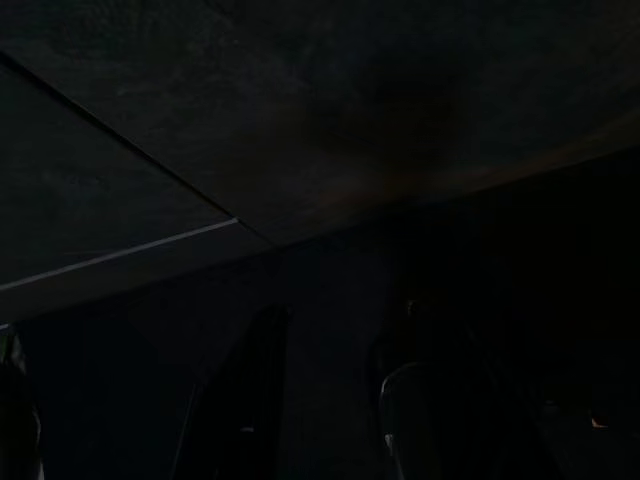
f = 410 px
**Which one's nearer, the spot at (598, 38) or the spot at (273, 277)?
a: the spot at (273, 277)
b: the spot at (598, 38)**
b

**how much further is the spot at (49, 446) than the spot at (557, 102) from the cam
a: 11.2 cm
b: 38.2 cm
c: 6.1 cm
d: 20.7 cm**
b

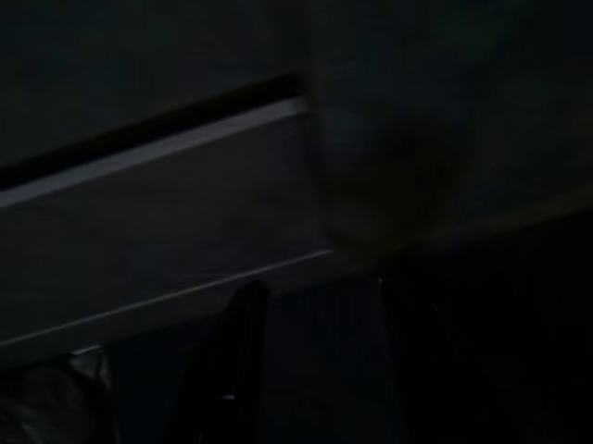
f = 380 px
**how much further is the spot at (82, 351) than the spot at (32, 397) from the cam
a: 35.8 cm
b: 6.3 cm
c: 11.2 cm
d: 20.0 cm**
c

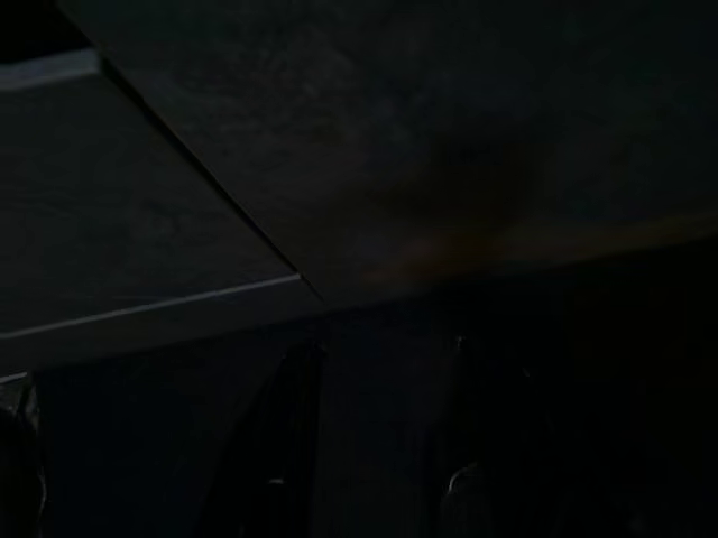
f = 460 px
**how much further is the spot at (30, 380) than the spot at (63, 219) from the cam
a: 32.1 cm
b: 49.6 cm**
b

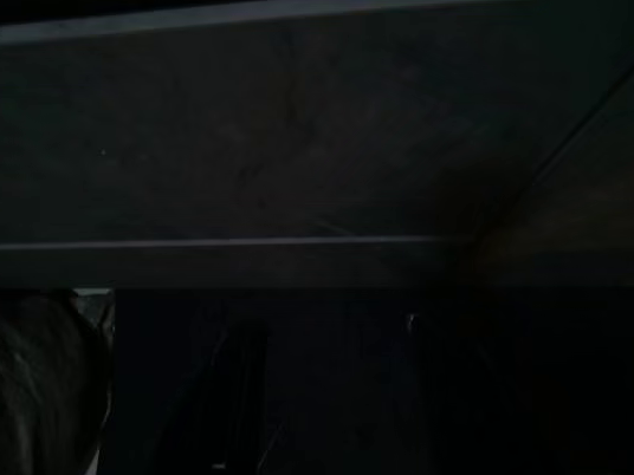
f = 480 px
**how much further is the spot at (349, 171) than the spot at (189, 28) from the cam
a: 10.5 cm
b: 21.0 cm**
a

